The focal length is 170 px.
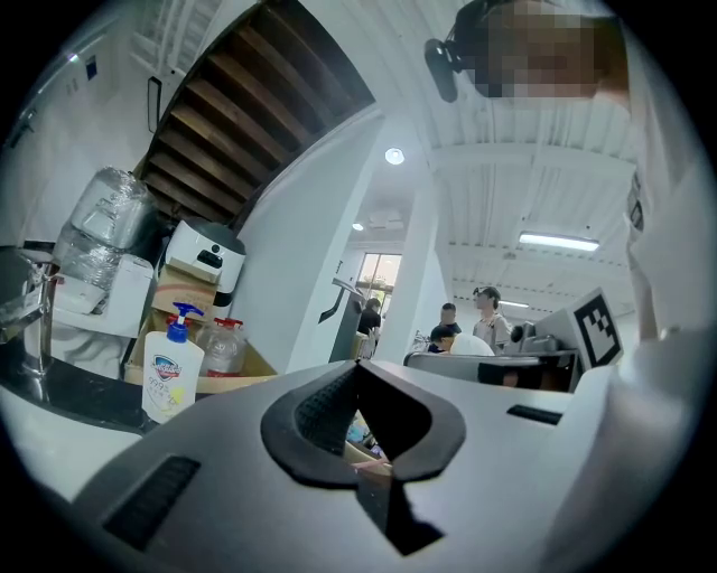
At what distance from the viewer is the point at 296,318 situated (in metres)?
0.729

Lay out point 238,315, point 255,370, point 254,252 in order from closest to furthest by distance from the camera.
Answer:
point 255,370 → point 238,315 → point 254,252

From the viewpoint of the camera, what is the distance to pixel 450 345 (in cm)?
122.6

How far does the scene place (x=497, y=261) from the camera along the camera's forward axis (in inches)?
100.64

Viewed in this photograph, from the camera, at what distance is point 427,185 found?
1565 millimetres

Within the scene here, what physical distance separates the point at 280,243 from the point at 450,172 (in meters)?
1.926

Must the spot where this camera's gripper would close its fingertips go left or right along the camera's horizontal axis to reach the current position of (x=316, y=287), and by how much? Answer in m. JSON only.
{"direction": "left", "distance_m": 0.193}

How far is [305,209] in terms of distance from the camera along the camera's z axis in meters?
1.054

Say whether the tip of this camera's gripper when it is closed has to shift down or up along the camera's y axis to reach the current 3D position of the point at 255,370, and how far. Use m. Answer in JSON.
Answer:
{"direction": "down", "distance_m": 0.405}

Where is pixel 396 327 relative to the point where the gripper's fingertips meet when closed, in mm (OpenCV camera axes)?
(299, 299, 1200)

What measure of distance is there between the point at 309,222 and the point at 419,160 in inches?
48.15

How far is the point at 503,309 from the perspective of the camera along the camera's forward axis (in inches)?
174.16

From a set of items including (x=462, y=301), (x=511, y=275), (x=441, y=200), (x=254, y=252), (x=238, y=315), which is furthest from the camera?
(x=462, y=301)

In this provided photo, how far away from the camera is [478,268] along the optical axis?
3331 mm

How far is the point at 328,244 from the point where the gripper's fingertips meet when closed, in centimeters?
73.4

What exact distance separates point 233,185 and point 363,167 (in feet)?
4.636

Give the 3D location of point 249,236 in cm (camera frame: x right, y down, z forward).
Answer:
(-112.3, -48.8, 154.0)

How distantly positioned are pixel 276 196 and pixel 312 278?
4.414 feet

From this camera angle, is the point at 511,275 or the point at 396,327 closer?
the point at 396,327

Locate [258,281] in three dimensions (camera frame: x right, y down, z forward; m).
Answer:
(-0.684, -0.015, 1.063)

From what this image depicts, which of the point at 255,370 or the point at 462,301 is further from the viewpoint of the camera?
the point at 462,301

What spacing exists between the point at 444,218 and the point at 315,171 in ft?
6.449

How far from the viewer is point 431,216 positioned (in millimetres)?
1485

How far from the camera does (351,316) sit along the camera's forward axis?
134.9 centimetres

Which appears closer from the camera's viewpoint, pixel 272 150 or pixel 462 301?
pixel 272 150

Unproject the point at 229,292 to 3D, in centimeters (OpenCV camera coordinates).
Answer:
(-89.0, 6.3, 100.3)

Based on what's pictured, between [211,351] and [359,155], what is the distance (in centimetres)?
146.5
